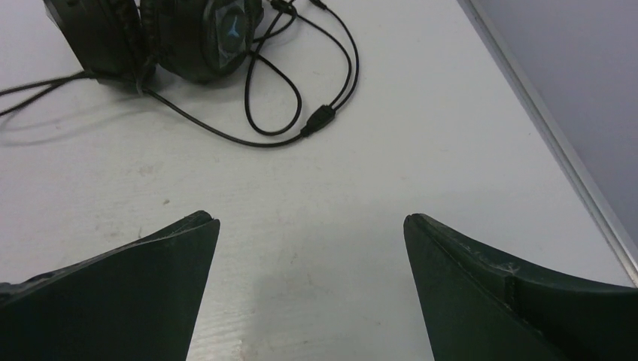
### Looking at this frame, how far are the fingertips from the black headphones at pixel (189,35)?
approx. 17.8 cm

